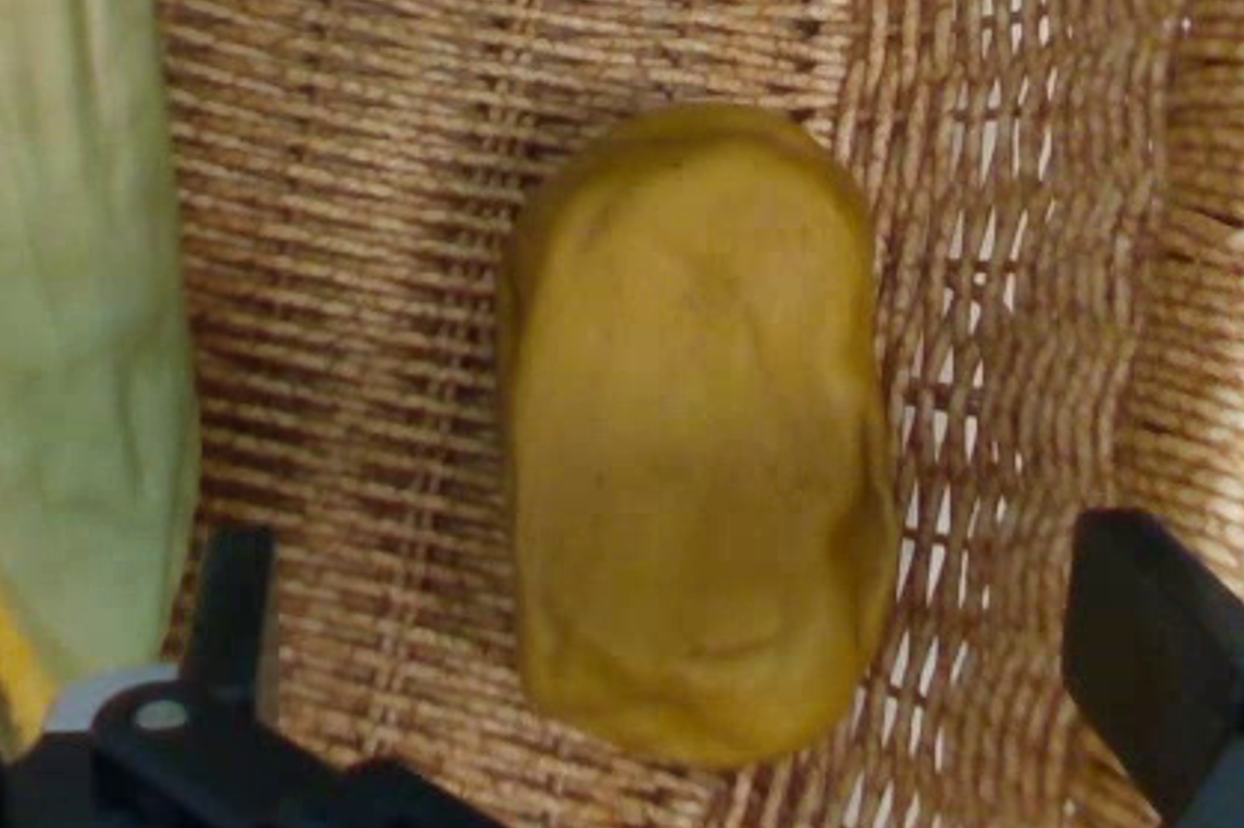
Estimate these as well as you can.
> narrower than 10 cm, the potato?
Yes
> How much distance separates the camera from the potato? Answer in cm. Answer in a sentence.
From the viewpoint of this photo, the potato is 23.7 cm away.
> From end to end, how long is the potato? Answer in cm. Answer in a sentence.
Measured along its longest side, the potato is about 9.2 cm.
